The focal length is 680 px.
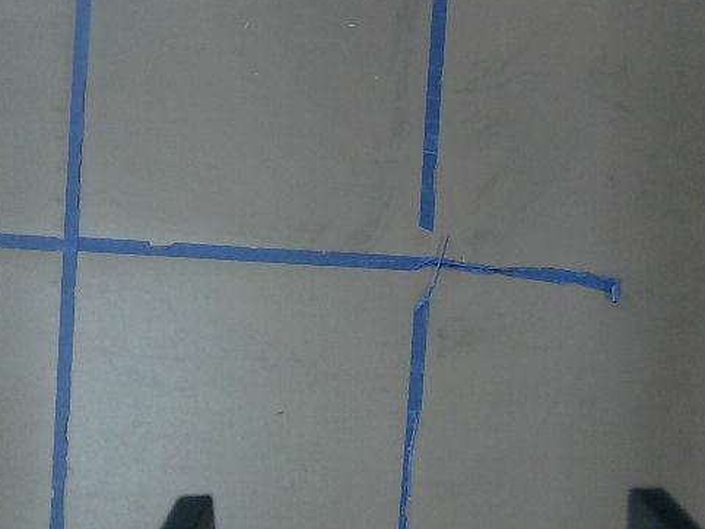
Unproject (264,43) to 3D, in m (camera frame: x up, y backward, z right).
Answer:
(0.148, -0.455, -0.059)

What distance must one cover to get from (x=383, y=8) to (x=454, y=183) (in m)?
0.13

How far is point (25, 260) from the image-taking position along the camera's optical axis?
0.47 meters

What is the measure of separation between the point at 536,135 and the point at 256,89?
191mm

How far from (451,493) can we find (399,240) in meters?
0.18

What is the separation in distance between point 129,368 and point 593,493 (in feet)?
1.08

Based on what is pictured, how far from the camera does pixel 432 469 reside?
46.4cm

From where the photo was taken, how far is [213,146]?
0.46m

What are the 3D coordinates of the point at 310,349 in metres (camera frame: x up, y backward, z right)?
(-0.058, -0.463, -0.029)

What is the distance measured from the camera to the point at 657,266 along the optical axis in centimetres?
45.4

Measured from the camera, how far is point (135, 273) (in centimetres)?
46.4

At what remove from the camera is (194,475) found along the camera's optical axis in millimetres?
469

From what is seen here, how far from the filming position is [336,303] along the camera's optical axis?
46.1cm

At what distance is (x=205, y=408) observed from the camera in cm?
46.7

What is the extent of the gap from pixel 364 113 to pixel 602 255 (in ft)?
0.61

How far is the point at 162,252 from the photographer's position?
463mm

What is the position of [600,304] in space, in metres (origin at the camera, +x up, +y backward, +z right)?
(-0.027, -0.456, 0.168)

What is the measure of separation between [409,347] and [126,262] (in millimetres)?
201
